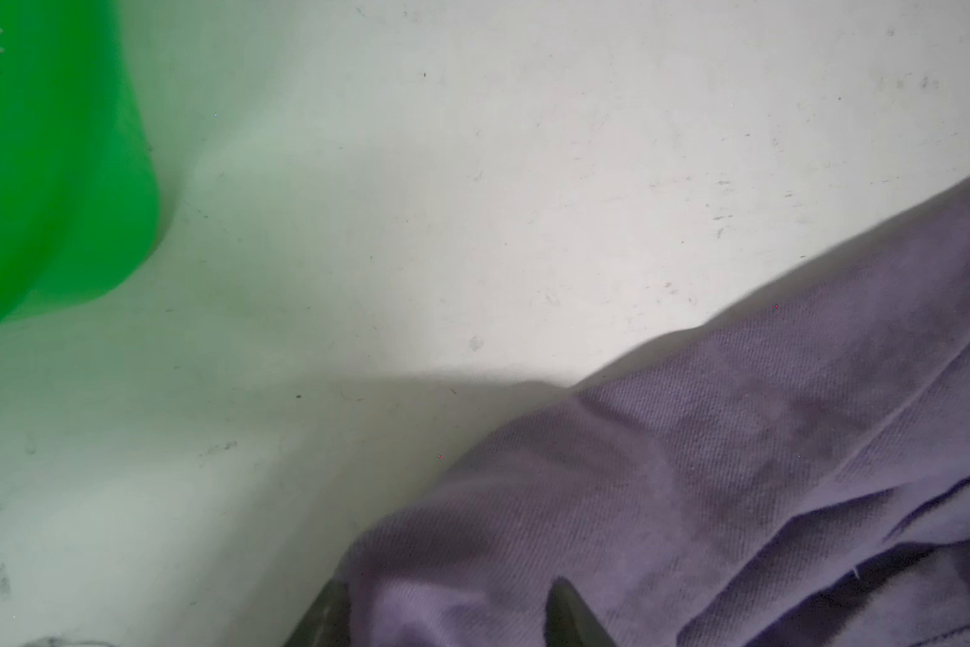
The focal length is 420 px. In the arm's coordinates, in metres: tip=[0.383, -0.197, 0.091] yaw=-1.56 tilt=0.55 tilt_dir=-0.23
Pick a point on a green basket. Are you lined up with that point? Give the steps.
Green basket: pixel (0, 188)
Spot straight below the gripper: (416, 506)
Offset right in the picture ≈ -0.077 m
Offset up in the picture ≈ 0.075 m
Picture right, in the arm's axes = (cos(yaw), sin(yaw)) = (cos(-1.56), sin(-1.56)) = (0.011, -1.000)
Picture up, in the arm's axes = (-sin(yaw), cos(yaw)) = (1.000, 0.011)
Move = offset right · picture right + offset up · picture up = -0.077 · (0.011, -1.000) + 0.075 · (1.000, 0.011) = (0.074, 0.078) m
Target = tip + move = (0.383, -0.197) + (0.074, 0.078) = (0.457, -0.119) m
Length of the move = √(0.074² + 0.078²) = 0.108 m
Lined up (within 0.02 m)? 0.108 ≥ 0.02, so no
